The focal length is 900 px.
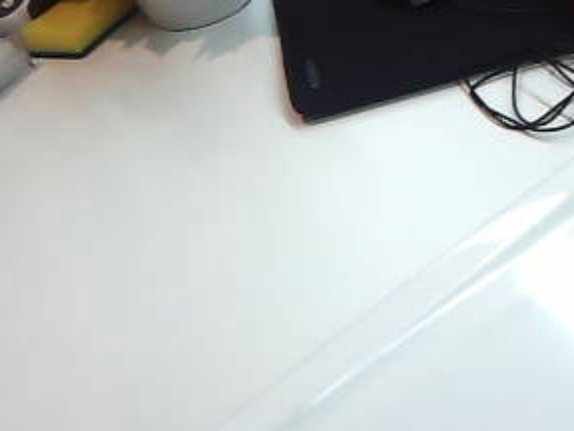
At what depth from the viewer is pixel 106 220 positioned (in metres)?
0.676

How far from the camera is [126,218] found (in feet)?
2.205

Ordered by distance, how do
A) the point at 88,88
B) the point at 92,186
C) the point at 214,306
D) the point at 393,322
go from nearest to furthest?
the point at 393,322 → the point at 214,306 → the point at 92,186 → the point at 88,88

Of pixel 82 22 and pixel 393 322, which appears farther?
pixel 82 22

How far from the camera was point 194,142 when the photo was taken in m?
0.726

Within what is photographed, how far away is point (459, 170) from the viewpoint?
0.605 metres

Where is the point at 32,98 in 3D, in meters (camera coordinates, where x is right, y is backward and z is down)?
(-0.233, -0.863, -0.109)

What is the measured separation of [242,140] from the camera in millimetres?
710

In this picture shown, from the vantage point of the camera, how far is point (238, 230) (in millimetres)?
624

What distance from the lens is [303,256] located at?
1.913 ft

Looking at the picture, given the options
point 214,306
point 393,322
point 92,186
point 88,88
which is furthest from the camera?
point 88,88

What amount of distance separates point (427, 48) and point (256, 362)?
30.1 centimetres

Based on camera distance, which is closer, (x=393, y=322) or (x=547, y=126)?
(x=393, y=322)

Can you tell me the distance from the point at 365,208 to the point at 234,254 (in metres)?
0.091

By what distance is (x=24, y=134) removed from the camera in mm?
810

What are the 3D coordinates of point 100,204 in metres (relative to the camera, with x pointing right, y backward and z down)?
(-0.137, -0.695, -0.009)

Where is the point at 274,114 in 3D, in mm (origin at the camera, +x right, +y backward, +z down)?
(-11, -726, -80)

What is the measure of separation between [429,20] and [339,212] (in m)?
0.214

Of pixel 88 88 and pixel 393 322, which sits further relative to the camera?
pixel 88 88

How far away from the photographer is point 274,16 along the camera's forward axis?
861mm

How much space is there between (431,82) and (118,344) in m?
0.294

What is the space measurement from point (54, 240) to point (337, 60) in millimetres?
251

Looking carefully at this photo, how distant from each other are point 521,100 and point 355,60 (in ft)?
0.461
